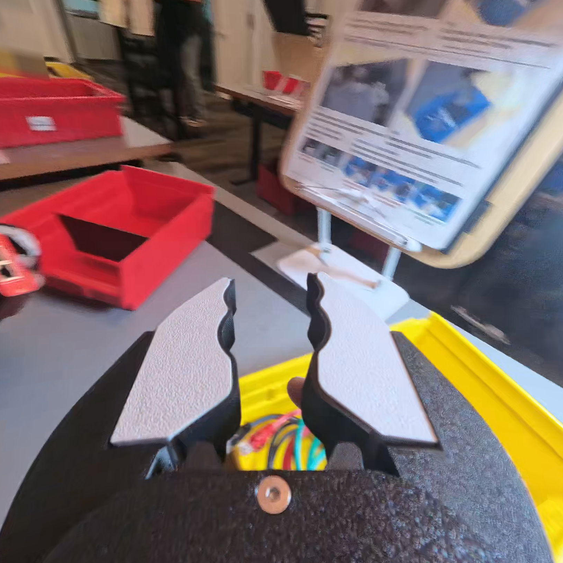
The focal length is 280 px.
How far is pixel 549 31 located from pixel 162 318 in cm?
56.7

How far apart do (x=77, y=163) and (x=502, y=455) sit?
94.8cm

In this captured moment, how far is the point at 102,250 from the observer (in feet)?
1.62

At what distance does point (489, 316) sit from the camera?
1627 mm

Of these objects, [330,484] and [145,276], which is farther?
[145,276]

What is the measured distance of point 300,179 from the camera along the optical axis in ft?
1.59

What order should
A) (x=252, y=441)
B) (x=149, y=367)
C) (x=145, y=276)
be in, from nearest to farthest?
(x=149, y=367) → (x=252, y=441) → (x=145, y=276)

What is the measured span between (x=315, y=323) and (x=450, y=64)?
417 mm

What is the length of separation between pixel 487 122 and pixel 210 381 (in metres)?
0.42

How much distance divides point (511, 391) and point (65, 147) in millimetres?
1051

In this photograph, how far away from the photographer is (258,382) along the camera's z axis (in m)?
0.28

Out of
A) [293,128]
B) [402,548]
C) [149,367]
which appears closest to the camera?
[402,548]

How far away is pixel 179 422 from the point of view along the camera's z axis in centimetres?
6.3

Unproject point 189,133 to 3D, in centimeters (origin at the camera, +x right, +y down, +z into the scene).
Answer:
(-116.8, -183.4, 361.4)

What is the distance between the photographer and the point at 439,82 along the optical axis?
14.34 inches

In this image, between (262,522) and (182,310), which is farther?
(182,310)

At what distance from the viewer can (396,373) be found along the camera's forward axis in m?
0.08

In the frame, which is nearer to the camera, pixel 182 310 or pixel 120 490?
pixel 120 490

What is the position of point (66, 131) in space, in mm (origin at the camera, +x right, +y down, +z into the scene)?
(-587, -404, 774)

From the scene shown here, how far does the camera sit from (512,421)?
0.30 meters

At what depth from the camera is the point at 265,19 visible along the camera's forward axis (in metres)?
4.41

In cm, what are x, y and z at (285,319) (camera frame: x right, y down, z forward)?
(0.6, 6.6, 46.6)

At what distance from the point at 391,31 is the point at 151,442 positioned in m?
0.52
